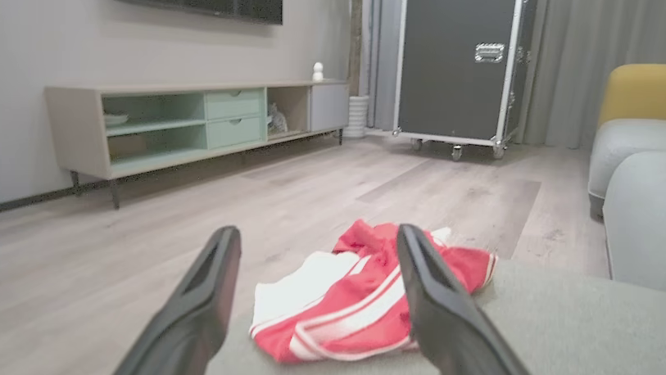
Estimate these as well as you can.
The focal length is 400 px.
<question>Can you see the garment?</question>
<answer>Yep</answer>
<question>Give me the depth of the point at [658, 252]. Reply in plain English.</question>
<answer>Estimated at 0.72 metres.</answer>
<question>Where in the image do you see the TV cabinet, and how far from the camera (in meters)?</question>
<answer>[185, 123], 1.90 metres</answer>
